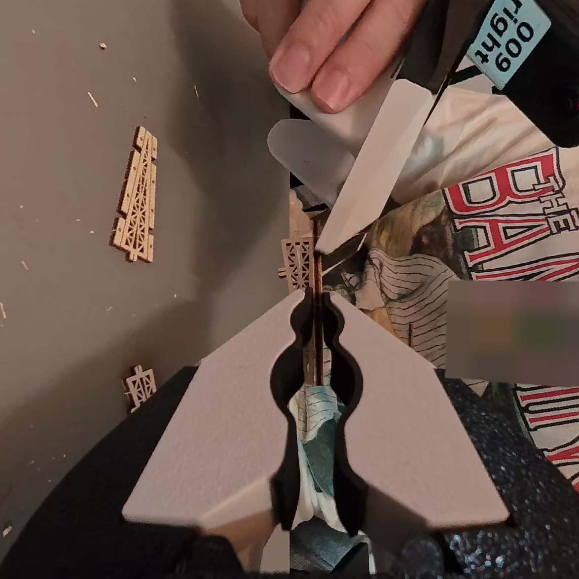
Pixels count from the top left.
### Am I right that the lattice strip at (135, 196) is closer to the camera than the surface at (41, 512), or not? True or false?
false

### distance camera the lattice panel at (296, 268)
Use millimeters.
148 mm

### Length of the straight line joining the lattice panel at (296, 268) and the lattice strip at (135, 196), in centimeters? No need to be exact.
8 cm

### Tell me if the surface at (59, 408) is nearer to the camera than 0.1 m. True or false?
false

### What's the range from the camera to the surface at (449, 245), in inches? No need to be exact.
15 in

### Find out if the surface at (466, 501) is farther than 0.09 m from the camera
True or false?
false

